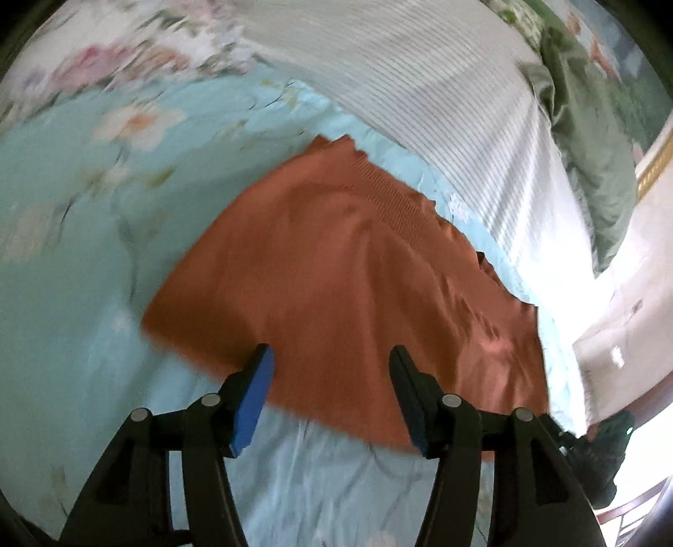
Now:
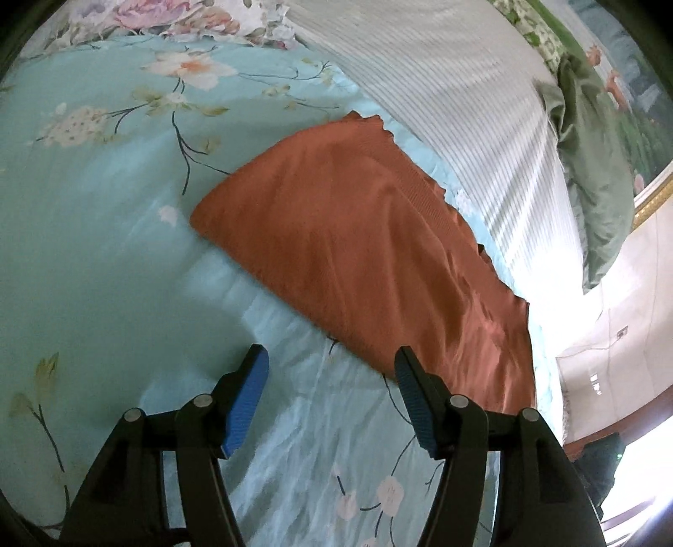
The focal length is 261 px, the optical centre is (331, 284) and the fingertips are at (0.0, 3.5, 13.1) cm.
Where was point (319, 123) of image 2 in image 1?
[280, 161]
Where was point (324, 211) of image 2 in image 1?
[289, 275]
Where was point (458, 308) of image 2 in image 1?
[453, 347]
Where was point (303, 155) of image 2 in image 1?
[262, 208]
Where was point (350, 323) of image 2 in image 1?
[324, 402]
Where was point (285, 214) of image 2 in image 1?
[246, 289]
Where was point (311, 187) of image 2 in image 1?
[274, 246]
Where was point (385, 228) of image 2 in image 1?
[361, 274]
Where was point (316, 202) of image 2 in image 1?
[281, 264]
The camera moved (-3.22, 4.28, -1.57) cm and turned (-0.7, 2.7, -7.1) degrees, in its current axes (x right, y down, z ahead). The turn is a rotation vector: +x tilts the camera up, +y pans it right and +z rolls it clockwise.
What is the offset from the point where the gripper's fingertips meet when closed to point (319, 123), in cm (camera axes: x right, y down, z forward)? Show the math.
Same point in image 1: (280, 161)
Lens distortion: large, but it mostly cancels out here
Corrected for the turn = (280, 161) rotated by (0.7, -2.7, 7.1) degrees = (283, 150)
Parallax in x = 283 - 319 = -36 px
Pixels from centre = 283 - 331 = -48 px
Depth = (focal length * move right - pixels from centre * move ahead) / parallax = (261 * (-3.22) - (-48) * (-1.57)) / (-36) = (-840.42 - 75.36) / (-36) = -915.78 / (-36) = 25.4 cm
Right of the camera: about -1.3 cm
Down from the camera: about -18.1 cm
Offset = (right, down, depth) - fingertips = (-1.3, -18.1, 25.4) - (0.0, 3.5, 13.1) = (-1.3, -21.6, 12.3) cm
Between the fingers? no
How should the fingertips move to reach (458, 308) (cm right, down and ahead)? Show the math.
Same point in image 1: (453, 347)
Lens distortion: too large to triangulate
Depth: about 22.3 cm
Right of the camera: about 11.9 cm
Down from the camera: about 2.3 cm
Offset = (right, down, depth) - fingertips = (11.9, 2.3, 22.3) - (0.0, 3.5, 13.1) = (11.9, -1.2, 9.2) cm
Between the fingers? no
